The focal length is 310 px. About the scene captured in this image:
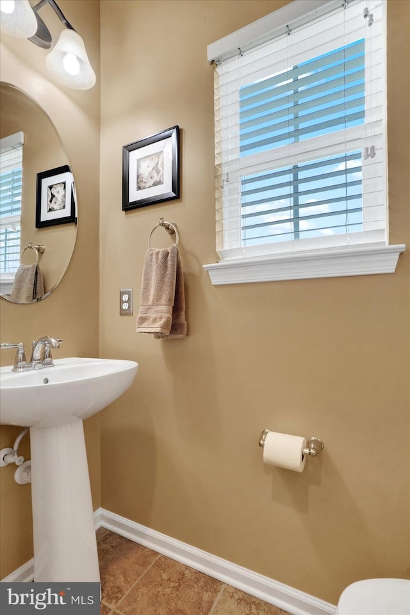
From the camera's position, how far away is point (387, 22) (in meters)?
0.98

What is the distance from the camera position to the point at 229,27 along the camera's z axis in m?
1.27

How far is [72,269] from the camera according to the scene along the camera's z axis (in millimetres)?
1501

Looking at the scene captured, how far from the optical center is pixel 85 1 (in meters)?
1.56

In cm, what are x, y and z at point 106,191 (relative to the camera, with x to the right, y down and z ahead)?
(-51, -60, 162)

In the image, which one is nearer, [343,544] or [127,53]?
[343,544]

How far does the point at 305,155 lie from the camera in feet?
3.67

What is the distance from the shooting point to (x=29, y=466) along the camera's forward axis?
124cm

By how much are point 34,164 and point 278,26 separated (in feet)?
3.59

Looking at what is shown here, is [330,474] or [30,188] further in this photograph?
[30,188]

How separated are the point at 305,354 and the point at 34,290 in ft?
3.69

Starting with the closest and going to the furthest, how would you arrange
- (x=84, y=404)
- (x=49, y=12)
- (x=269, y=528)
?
1. (x=84, y=404)
2. (x=269, y=528)
3. (x=49, y=12)

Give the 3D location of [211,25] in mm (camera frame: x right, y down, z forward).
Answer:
(28, -1191, 1311)

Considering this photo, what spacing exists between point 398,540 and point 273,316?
795 mm

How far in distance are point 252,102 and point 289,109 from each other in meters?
0.16

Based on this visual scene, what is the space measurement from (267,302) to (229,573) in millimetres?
1101

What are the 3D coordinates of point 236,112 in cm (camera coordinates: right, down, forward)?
(13, -79, 126)

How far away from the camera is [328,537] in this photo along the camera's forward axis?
106 cm

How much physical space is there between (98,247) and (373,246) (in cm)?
128

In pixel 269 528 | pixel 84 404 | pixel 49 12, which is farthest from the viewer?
pixel 49 12

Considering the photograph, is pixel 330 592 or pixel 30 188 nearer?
pixel 330 592

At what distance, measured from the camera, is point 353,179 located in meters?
1.06

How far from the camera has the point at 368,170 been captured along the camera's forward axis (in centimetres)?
104
